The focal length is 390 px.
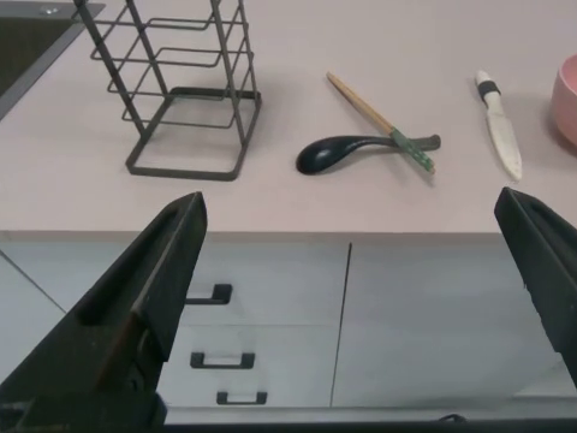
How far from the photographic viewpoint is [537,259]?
0.323ft

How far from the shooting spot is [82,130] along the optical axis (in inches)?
18.42

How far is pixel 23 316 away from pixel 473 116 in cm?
62.6

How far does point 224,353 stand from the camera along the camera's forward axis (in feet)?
2.113

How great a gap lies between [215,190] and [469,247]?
26.0 centimetres

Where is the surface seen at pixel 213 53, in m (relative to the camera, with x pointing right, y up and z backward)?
(-0.108, 0.235, -0.582)

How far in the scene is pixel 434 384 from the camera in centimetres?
79.9

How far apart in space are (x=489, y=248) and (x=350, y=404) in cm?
67.6

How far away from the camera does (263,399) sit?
2.769 ft

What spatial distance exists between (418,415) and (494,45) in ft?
2.776

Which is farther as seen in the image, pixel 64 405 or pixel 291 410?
pixel 291 410

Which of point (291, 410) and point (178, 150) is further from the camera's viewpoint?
point (291, 410)

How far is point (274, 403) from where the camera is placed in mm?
900

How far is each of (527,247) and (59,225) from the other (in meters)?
0.384

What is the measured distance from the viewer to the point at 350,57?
57.4cm

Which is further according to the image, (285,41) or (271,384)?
(271,384)

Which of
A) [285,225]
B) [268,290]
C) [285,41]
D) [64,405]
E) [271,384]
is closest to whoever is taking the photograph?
[64,405]

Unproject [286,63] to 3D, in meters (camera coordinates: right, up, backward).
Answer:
(-0.002, 0.216, -0.560)

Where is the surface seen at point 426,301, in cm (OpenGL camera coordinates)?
(17.6, -10.9, -49.2)

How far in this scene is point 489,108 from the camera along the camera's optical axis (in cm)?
46.6

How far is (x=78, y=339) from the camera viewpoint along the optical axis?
3.03 inches

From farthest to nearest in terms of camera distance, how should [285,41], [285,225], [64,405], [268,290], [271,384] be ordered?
[271,384] → [285,41] → [268,290] → [285,225] → [64,405]

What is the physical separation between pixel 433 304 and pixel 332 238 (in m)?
0.225
